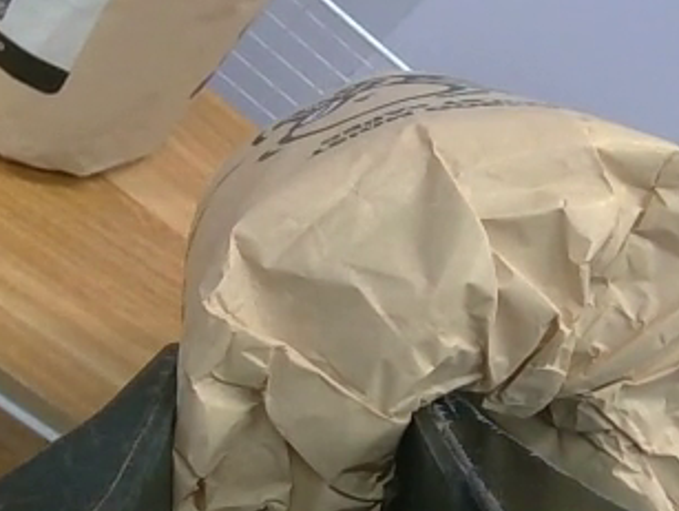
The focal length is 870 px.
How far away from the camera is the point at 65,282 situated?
27.2cm

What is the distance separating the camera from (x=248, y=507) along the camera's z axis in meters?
0.119

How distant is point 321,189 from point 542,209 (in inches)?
1.18

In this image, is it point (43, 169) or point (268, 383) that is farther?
point (43, 169)

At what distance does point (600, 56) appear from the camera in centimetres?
58.6

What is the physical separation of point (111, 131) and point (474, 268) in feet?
0.656

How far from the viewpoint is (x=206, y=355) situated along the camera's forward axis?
116 mm

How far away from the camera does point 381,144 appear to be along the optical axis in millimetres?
124

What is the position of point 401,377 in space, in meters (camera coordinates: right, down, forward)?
(0.008, 0.015, 0.112)

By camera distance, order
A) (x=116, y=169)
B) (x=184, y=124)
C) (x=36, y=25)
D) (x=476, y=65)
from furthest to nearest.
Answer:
(x=476, y=65)
(x=184, y=124)
(x=116, y=169)
(x=36, y=25)

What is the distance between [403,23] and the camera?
0.605 meters

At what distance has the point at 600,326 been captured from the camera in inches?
4.79

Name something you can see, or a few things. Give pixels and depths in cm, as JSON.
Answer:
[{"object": "held tan roll", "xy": [520, 275], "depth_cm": 11.7}]

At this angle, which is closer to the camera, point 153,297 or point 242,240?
point 242,240

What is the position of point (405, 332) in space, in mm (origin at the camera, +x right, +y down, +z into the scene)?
(8, 10, 112)

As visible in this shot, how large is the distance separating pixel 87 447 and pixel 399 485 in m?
0.043

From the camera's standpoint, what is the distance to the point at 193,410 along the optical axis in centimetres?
11.6

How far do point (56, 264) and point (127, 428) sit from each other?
181 millimetres
